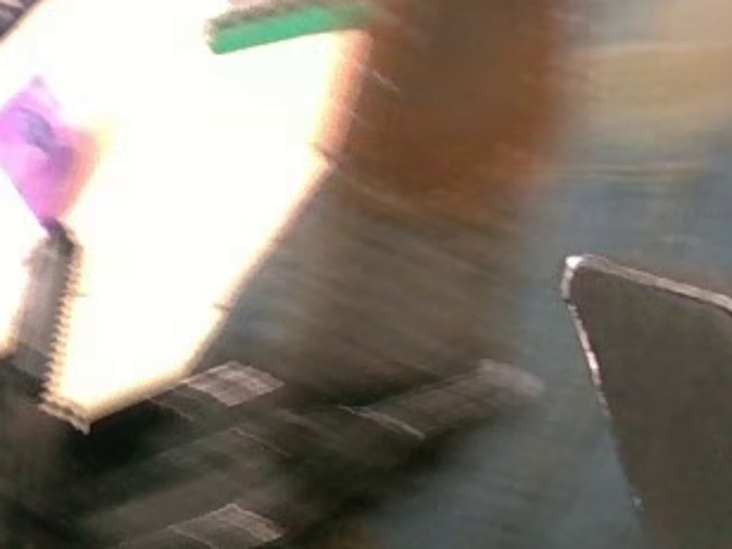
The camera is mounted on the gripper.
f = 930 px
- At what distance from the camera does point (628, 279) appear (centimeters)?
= 10.1
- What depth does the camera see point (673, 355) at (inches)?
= 3.6
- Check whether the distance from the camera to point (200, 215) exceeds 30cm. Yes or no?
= Yes.
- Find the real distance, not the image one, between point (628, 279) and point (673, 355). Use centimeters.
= 1.1
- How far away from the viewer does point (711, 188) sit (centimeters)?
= 30.7
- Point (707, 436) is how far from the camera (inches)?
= 3.5
